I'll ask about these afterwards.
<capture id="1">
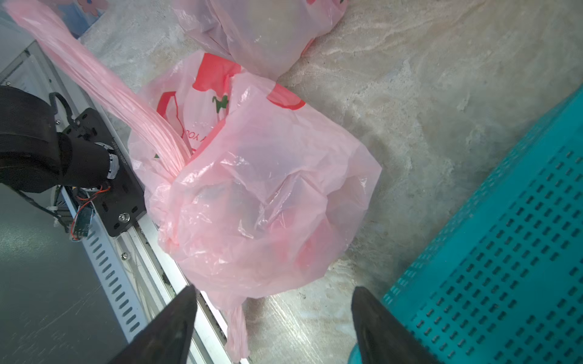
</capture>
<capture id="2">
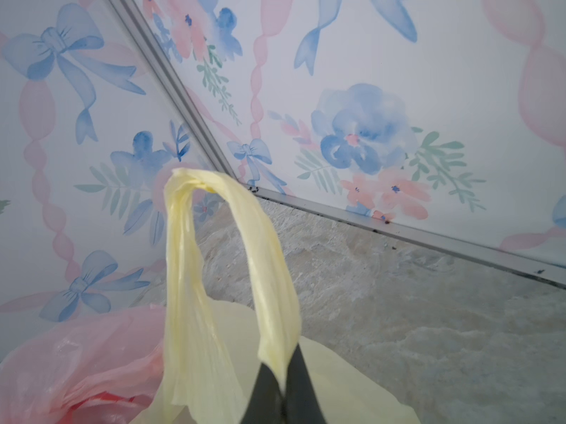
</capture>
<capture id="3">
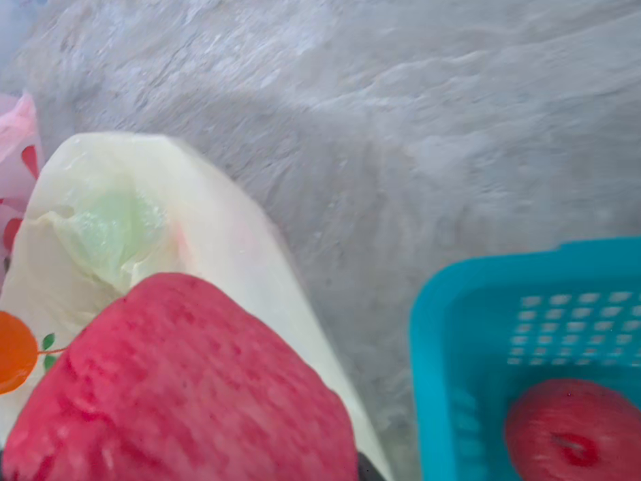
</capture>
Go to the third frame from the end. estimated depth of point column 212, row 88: 16.4 cm
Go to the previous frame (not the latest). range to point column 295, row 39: 31.4 cm
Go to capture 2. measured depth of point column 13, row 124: 37.6 cm
